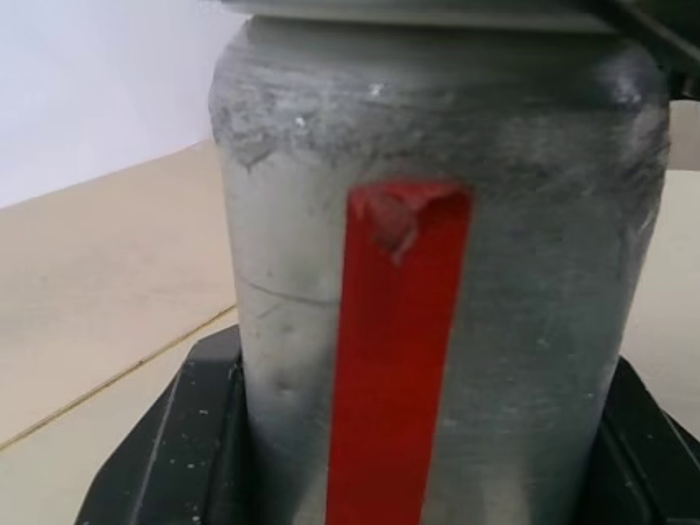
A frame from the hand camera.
What depth does the camera see the spot at pixel (566,240) at?
a) 3.3 cm
b) 1.1 cm
c) 5.7 cm
d) 1.9 cm
=> c
Where along the depth axis is the spot at pixel (482,233), counting from the camera?
a) 5.5 cm
b) 11.9 cm
c) 8.1 cm
=> a
So how far away from us is the spot at pixel (17,440) in this picture?
a) 27.9 cm
b) 51.4 cm
=> a
Estimate the distance from the camera to the spot at pixel (5,440).
a) 27.9 cm
b) 87.2 cm
c) 40.8 cm
d) 59.6 cm
=> a
How far would I have to move to get from the spot at pixel (5,440) to the spot at pixel (515,435) in a straight line?
a) 28.2 cm
b) 55.7 cm
c) 7.2 cm
d) 14.3 cm
=> a
Work out how far the spot at pixel (505,419) is from the camera's viewpoint.
a) 9.1 cm
b) 2.6 cm
c) 6.0 cm
d) 4.0 cm
=> c
